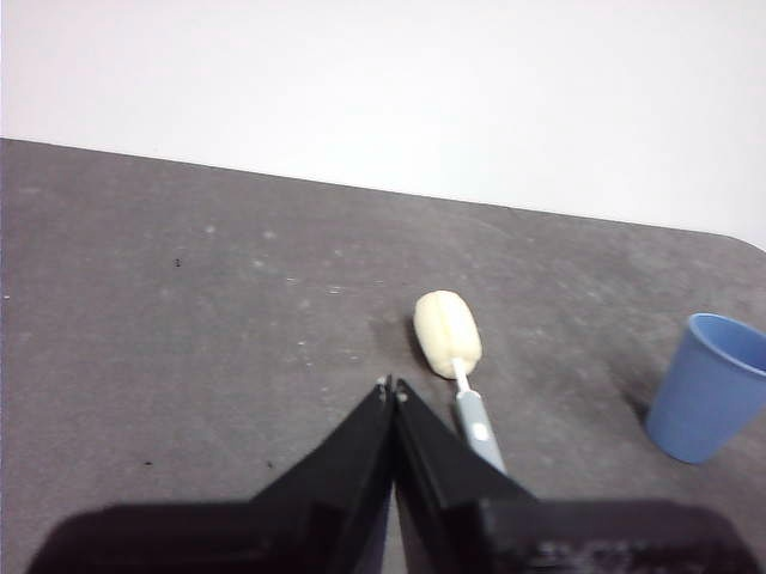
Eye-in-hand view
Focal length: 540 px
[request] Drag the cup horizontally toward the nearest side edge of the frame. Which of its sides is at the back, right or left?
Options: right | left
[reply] left
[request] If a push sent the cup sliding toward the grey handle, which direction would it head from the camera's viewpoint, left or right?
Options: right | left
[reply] left
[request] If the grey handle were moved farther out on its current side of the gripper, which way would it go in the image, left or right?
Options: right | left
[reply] right
